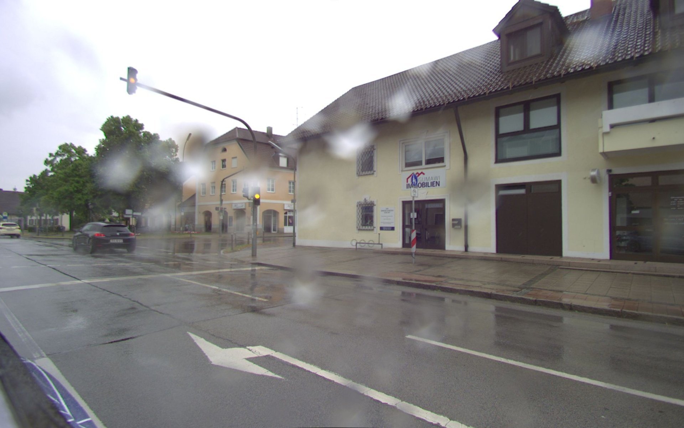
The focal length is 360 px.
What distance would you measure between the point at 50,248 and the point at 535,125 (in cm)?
2403

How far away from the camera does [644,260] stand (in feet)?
34.8

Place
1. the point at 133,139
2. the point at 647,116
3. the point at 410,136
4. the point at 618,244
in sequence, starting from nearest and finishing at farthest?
the point at 647,116, the point at 618,244, the point at 410,136, the point at 133,139

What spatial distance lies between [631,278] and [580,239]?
8.27 feet

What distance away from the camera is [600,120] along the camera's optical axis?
1140 centimetres

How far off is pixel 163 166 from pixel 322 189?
2756 cm

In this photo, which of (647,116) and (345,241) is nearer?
(647,116)

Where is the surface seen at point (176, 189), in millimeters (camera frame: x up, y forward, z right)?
(2880, 44384, -19939)

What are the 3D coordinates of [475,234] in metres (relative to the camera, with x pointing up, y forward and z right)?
(-0.85, 14.07, 5.49)

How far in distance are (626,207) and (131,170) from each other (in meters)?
41.7

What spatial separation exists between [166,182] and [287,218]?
48.3 feet

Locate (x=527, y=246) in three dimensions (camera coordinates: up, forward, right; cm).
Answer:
(-120, 1281, 686)

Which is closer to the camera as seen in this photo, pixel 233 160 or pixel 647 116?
pixel 647 116

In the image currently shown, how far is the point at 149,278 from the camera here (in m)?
9.39

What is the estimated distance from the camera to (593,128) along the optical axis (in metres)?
11.5

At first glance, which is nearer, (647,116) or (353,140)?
(647,116)

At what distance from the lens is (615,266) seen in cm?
1009

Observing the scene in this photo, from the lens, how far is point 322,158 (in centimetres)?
2006

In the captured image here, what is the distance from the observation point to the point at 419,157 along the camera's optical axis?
633 inches

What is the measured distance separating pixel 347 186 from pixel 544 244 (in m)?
9.50

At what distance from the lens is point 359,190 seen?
715 inches

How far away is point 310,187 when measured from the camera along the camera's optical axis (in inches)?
814

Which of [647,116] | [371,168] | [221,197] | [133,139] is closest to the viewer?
[647,116]
